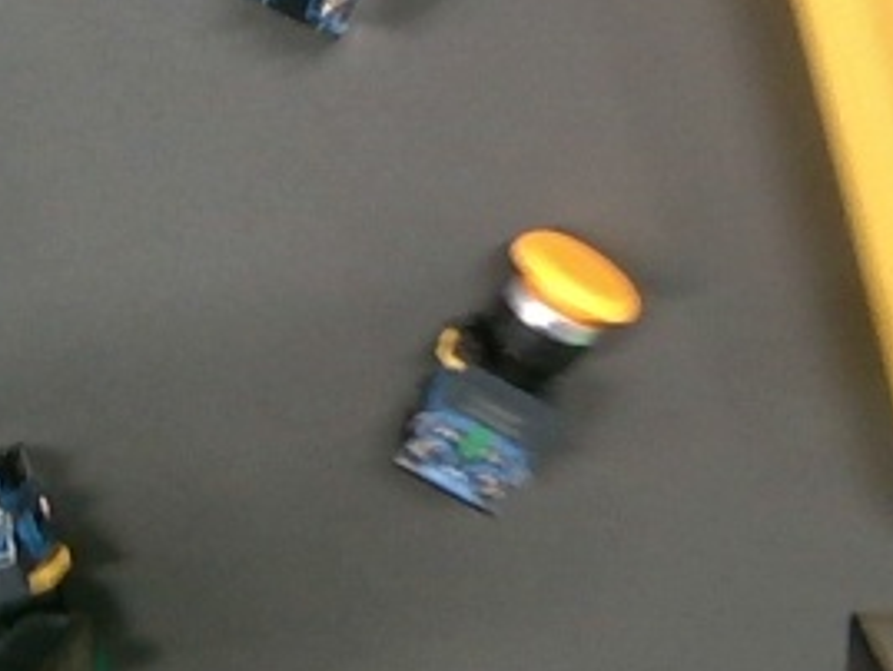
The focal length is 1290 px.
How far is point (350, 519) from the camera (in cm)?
39.5
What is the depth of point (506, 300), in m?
0.353
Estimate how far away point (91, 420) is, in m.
0.382
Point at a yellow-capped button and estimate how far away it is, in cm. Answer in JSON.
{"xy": [569, 277], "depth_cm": 34.5}
